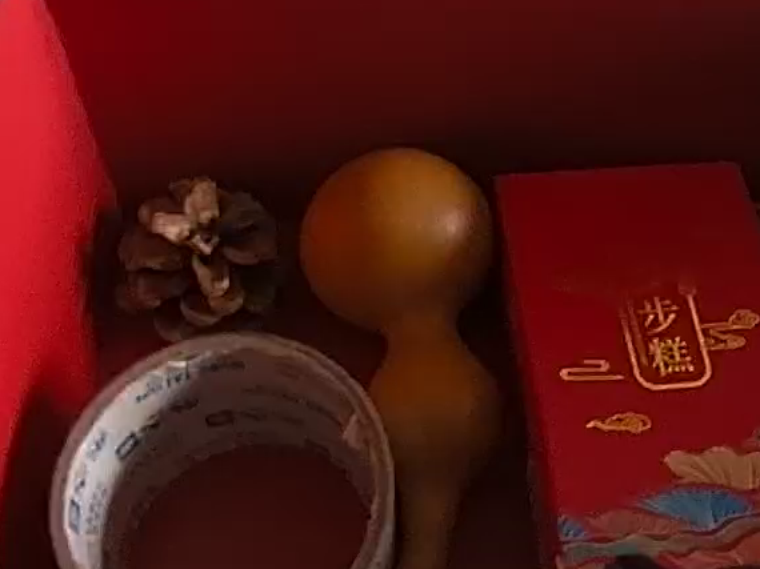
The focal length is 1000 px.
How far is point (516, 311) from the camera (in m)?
0.27
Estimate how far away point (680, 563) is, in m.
0.22
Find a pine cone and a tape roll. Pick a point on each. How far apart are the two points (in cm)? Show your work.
Pine cone: at (198, 255), depth: about 29.3 cm
Tape roll: at (204, 399), depth: about 27.0 cm
Offset across the image: about 4.1 cm
Depth offset = 29.3 - 27.0 = 2.3 cm
Distance = sqrt(offset across the image^2 + depth offset^2) = sqrt(4.1^2 + 2.3^2) = 4.7 cm
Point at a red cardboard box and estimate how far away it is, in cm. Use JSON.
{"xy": [679, 441], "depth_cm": 24.1}
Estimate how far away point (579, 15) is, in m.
0.25
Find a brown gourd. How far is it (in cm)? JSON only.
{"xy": [398, 231], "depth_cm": 27.6}
